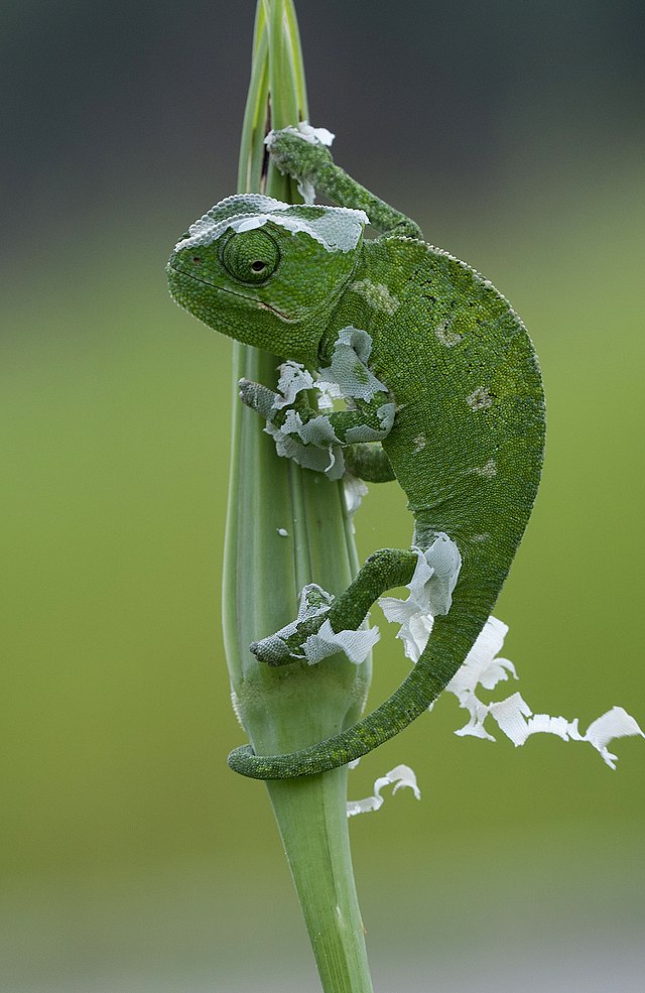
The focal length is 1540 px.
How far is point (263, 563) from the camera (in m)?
0.215
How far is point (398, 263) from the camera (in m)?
0.221
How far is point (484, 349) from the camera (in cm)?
21.8
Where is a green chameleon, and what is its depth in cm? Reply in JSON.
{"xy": [394, 417], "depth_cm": 21.8}
